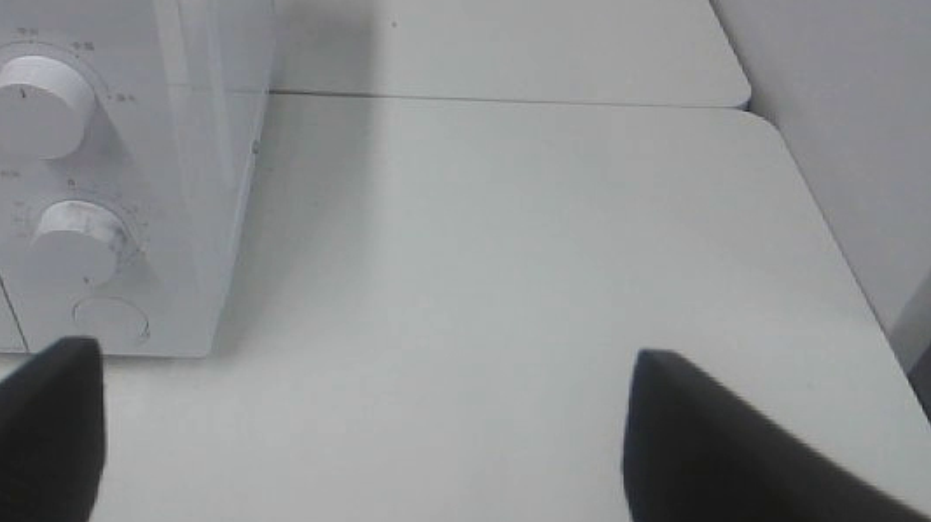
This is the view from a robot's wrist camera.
Am I, at my fingertips, closer than 0.14 meters to the round button at (x=42, y=103)? Write 1 for yes and 0 for no. 0
Operator question: is the microwave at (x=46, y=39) to the gripper's left in this view? Write 1 for yes and 0 for no. 1
Approach-axis distance from fingertips to the microwave, please. I need it in m. around 0.213 meters
In the gripper's own coordinates, how far up or down is the microwave from its approach axis (m)? 0.007 meters up
